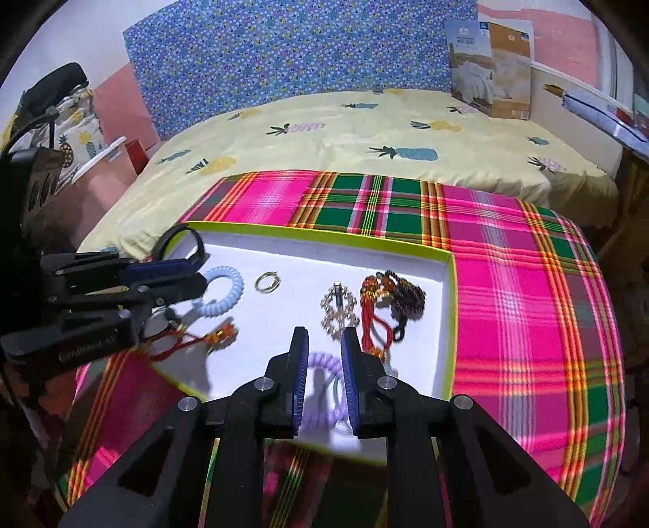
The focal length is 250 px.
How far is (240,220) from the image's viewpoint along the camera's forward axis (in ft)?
0.965

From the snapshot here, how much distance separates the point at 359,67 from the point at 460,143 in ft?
2.716

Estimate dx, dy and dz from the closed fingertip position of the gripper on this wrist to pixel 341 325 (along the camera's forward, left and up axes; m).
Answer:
(0.053, -0.012, -0.003)

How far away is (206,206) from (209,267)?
134 millimetres

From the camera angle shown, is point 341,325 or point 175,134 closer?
point 341,325

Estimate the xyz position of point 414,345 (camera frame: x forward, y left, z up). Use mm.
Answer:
(164, -65, -52)

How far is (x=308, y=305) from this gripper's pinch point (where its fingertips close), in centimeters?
7.1

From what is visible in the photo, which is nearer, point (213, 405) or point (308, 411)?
point (213, 405)

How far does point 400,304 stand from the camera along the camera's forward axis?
16.5 cm

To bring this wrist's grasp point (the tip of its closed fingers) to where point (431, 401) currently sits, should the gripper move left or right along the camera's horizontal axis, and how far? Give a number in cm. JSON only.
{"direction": "right", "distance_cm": 3.6}

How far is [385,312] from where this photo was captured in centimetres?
18.5

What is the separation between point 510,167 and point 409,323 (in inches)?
23.29

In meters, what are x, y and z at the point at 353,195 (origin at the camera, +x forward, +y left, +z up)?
(0.292, -0.036, 0.093)

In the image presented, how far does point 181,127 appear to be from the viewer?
3.508 ft

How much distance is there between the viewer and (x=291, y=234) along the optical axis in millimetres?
219

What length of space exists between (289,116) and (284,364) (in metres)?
1.042

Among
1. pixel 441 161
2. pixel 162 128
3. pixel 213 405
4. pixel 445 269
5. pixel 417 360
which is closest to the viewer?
pixel 213 405

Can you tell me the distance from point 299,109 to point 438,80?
2.827 feet

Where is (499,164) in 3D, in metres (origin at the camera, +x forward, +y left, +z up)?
(0.474, -0.448, 0.275)

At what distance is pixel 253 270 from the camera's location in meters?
0.231

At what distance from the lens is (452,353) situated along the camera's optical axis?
0.418ft

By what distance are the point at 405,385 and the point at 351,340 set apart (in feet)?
0.119

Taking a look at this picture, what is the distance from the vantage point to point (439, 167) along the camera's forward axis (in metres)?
0.466

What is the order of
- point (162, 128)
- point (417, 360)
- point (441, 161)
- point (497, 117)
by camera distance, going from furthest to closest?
point (162, 128)
point (497, 117)
point (441, 161)
point (417, 360)

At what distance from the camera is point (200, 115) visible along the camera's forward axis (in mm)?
1052

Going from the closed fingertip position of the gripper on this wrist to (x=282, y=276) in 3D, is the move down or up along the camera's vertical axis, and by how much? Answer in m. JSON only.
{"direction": "up", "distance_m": 0.033}

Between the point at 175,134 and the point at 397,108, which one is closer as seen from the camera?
the point at 397,108
